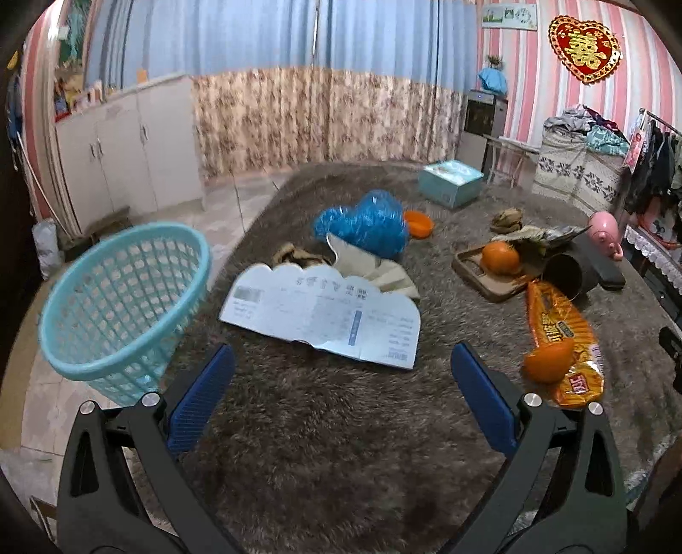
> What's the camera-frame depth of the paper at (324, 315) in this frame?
Approximately 17 cm
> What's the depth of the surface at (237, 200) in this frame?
Approximately 166 cm
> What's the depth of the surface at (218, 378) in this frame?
Approximately 9 cm
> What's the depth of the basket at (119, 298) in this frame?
Approximately 31 cm
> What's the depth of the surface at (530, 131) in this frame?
Approximately 193 cm
